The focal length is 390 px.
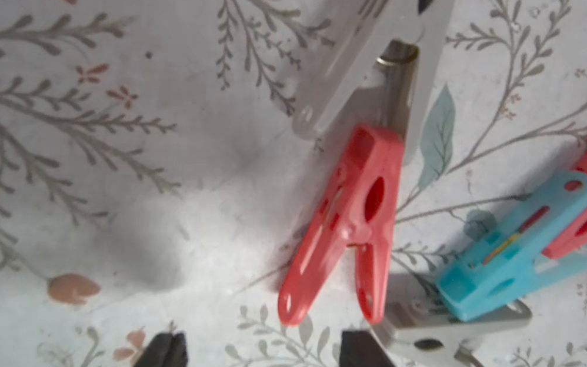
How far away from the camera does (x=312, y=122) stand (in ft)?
0.301

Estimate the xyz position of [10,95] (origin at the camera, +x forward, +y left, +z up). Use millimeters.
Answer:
(81, 61, 18)

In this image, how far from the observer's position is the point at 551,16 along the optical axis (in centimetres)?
11.3

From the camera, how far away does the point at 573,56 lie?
4.79 inches

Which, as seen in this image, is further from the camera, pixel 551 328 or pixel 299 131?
pixel 551 328

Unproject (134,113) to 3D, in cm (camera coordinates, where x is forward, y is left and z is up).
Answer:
(9.0, 3.8, 1.6)

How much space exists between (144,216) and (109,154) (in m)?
0.018

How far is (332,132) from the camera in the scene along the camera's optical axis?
106mm

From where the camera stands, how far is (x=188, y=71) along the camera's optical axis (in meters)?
0.090

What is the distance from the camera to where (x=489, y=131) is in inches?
4.88

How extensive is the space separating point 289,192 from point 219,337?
49mm

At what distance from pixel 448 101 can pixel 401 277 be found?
0.057 metres

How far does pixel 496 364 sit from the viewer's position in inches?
6.93

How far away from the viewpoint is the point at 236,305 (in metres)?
0.123

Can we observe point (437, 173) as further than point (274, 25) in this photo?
Yes

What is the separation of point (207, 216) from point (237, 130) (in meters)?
0.024

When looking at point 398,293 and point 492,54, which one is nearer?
point 492,54
